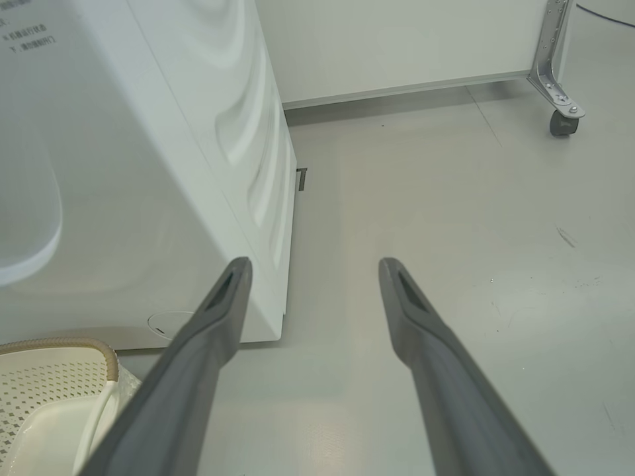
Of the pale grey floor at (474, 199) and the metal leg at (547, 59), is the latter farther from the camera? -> yes
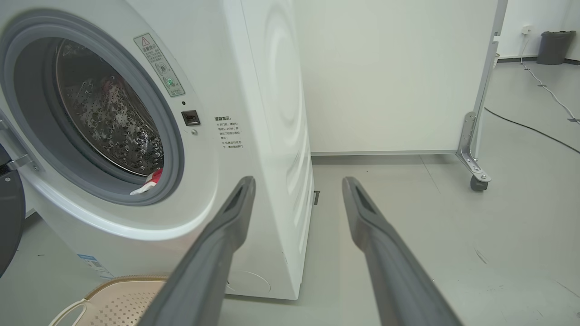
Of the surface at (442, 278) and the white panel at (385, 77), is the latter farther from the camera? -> yes
